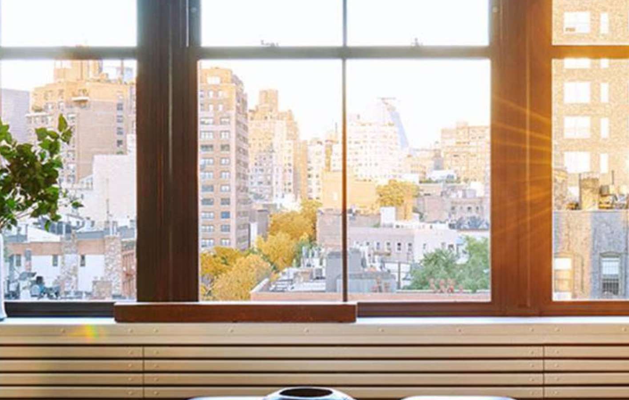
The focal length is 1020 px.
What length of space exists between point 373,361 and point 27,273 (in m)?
1.72

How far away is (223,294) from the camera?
4.82 m

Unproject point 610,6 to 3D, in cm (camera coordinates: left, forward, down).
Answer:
(-141, 485, -92)

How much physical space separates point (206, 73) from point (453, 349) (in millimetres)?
1748

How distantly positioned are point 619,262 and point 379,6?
5.47 ft

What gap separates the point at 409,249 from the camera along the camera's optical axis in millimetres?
4863

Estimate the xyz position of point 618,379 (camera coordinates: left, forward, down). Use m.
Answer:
(-1.35, 4.44, 0.79)

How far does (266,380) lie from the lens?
14.8 ft

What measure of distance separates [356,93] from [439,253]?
2.82 ft

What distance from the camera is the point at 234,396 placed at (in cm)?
437

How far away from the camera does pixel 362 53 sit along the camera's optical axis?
485 cm

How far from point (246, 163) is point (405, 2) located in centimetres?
108

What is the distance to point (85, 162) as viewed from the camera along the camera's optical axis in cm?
490

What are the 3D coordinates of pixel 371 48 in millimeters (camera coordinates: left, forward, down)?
(-272, 4854, -717)

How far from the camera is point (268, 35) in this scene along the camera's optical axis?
4.90 meters

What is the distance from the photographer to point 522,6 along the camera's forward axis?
481cm

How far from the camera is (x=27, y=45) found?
16.1 ft

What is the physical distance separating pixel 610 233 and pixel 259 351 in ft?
5.74
